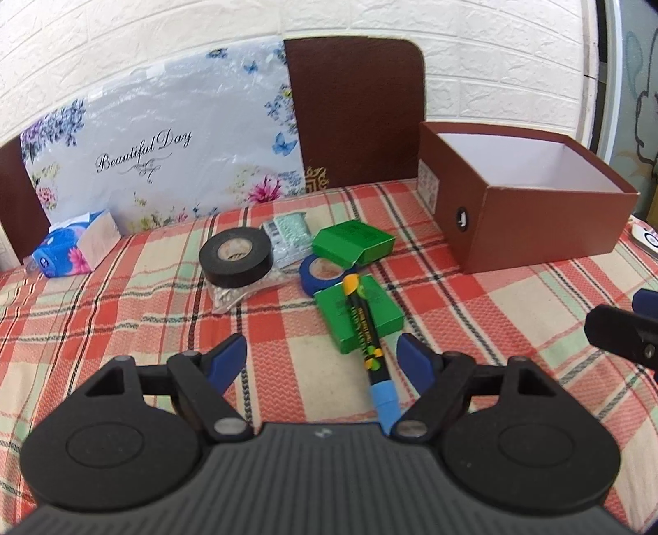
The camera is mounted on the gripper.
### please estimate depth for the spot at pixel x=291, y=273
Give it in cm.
33.2

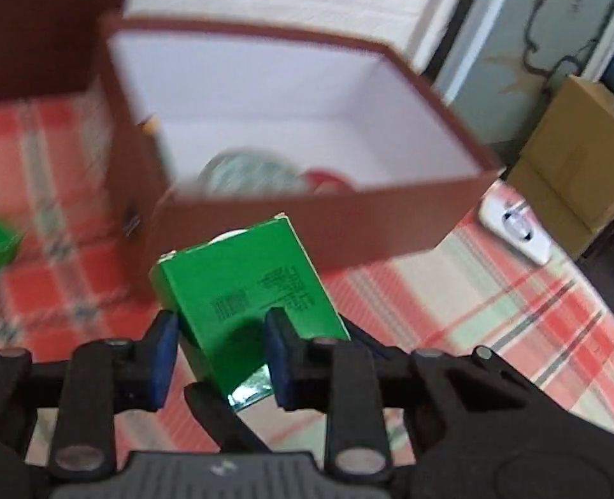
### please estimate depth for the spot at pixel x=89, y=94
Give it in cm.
40.4

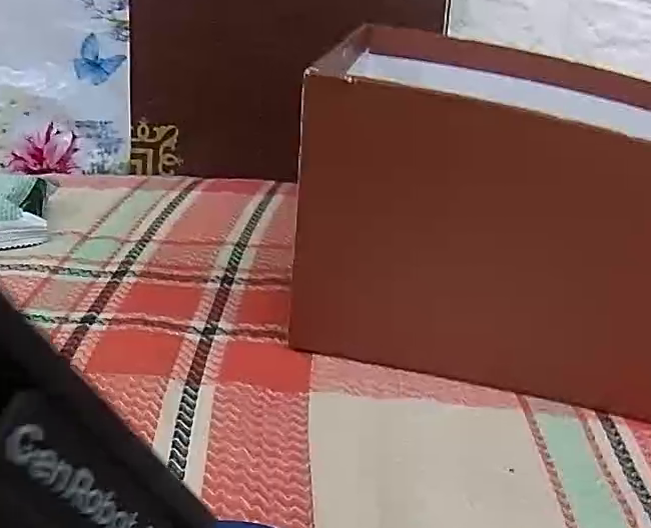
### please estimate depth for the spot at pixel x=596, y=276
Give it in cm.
24.4

